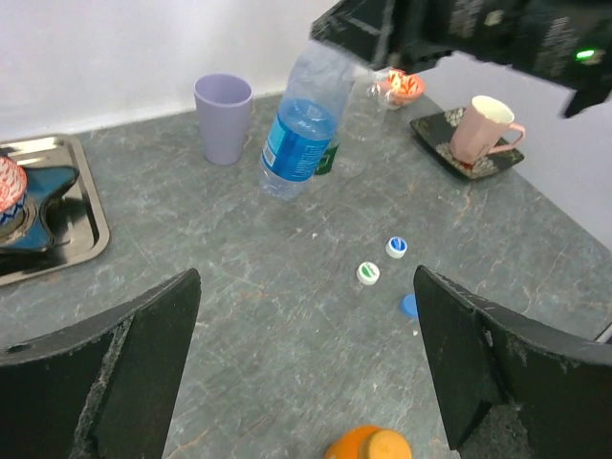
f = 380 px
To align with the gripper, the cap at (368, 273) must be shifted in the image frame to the left.
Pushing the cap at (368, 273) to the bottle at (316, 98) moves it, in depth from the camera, closer
